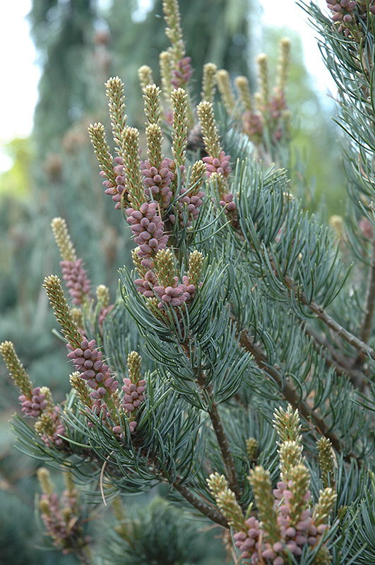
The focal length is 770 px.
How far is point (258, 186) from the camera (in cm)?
51.9
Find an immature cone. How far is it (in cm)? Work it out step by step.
Pixel: (132, 391)
Opposite edges: (120, 436), (136, 352)
Size in pixels = √((136 − 120)² + (436 − 352)²) = 86 px
Physical size ≈ 5.3 cm
Depth = focal length × physical size / size in pixels = 770 × 5.3 / 86 = 47.5 cm
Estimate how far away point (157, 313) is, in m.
0.452
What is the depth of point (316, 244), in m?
0.531
